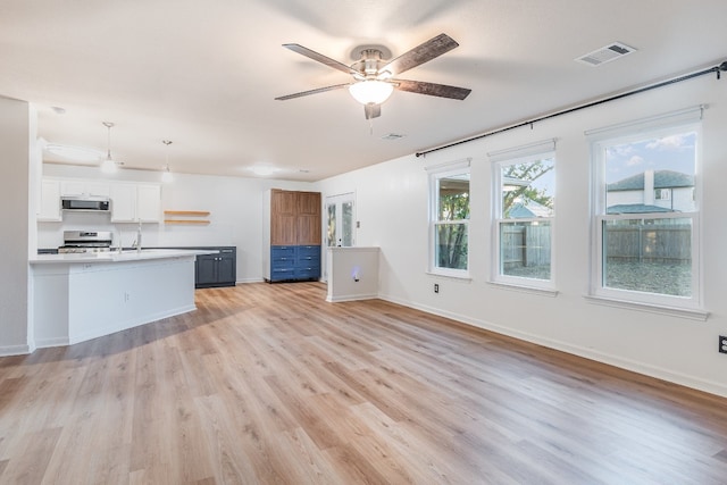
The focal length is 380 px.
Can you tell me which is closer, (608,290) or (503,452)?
(503,452)

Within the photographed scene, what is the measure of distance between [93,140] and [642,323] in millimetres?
6798

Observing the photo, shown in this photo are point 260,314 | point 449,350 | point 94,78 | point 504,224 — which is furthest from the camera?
point 260,314

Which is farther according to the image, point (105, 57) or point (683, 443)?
point (105, 57)

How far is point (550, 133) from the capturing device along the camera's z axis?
4.12m

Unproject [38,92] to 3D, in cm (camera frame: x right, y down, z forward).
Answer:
(-301, -139, 354)

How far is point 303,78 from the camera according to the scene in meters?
3.21

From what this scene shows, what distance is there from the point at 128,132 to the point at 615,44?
5256 mm

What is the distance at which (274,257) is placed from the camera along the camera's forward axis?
28.7ft

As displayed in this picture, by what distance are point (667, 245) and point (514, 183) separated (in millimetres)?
1744

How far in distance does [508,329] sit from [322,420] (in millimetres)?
2889

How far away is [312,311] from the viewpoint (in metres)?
5.79

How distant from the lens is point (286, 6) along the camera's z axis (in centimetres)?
219

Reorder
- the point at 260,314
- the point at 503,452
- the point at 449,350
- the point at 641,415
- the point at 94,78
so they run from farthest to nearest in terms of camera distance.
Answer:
the point at 260,314
the point at 449,350
the point at 94,78
the point at 641,415
the point at 503,452

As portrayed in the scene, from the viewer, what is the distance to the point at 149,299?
5102mm

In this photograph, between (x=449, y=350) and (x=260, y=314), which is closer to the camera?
(x=449, y=350)

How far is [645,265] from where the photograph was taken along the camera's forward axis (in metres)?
3.41

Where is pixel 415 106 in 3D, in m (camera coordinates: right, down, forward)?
(0.53, -1.39, 3.90)

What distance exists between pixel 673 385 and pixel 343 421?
2664mm

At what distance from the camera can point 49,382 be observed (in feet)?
9.98

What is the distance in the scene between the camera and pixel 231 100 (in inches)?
146

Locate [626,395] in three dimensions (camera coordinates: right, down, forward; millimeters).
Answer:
(1963, 1145, 2855)

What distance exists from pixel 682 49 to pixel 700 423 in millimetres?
2494
